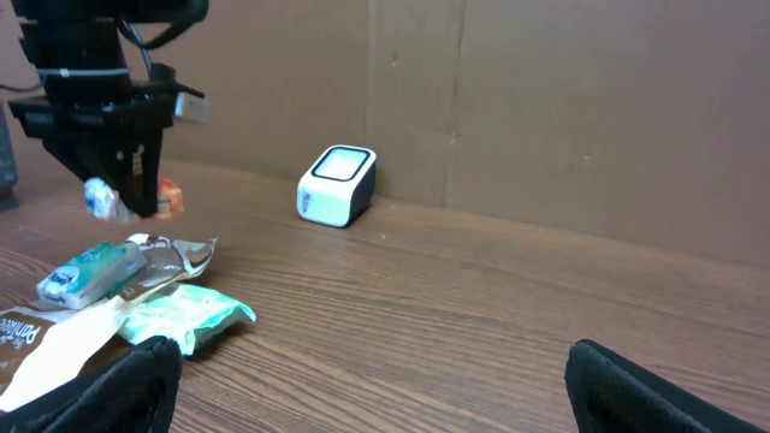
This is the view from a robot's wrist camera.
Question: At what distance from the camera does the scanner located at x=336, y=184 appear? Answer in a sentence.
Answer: Along the camera's viewing axis, the scanner located at x=336, y=184 is 0.560m out.

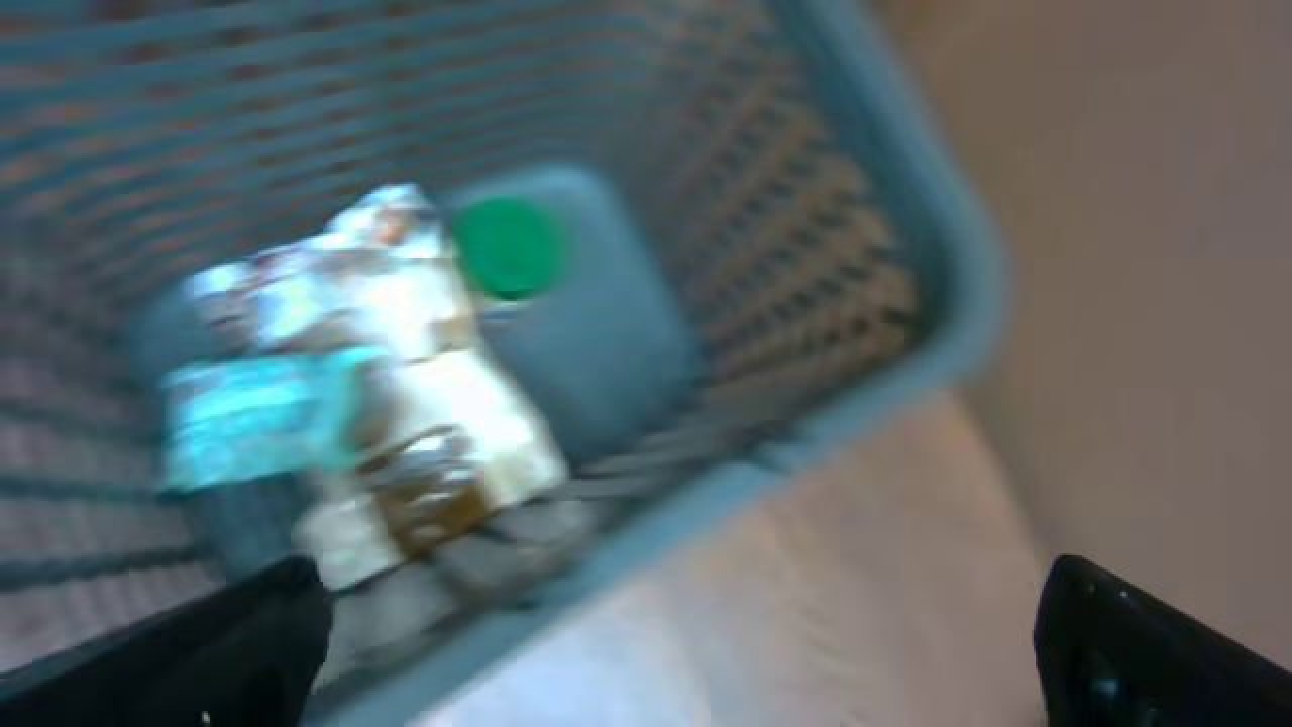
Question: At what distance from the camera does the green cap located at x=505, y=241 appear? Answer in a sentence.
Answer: Along the camera's viewing axis, the green cap located at x=505, y=241 is 0.418m out.

